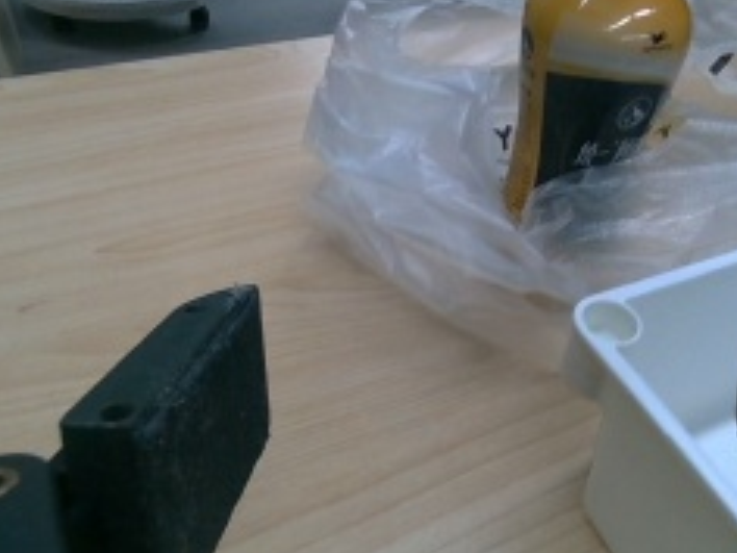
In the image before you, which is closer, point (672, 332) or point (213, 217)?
point (672, 332)

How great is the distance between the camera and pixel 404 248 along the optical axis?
10.02 inches

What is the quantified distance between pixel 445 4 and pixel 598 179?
170mm

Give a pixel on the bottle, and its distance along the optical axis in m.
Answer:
(594,51), 0.214 m

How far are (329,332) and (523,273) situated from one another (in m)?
0.110

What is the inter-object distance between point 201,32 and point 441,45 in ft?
5.482

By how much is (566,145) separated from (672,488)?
0.126 metres

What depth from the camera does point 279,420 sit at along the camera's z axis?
0.837 feet

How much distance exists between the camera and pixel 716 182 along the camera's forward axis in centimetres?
21.0

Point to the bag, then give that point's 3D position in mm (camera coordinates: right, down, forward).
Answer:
[429,160], at (22, -41, 243)

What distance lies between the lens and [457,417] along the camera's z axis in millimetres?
256

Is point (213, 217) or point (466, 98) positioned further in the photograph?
point (213, 217)

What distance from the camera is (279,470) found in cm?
24.0

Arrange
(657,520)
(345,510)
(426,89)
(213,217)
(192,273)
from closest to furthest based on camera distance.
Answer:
(657,520) < (345,510) < (426,89) < (192,273) < (213,217)

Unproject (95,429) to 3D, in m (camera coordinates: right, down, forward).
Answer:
(-0.026, 0.015, 0.067)

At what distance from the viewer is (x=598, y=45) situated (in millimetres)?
212

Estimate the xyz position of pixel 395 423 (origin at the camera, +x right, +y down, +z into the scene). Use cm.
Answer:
(1.0, 5.5, 25.4)

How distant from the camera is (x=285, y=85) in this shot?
0.440m

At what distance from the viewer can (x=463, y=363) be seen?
0.275 m
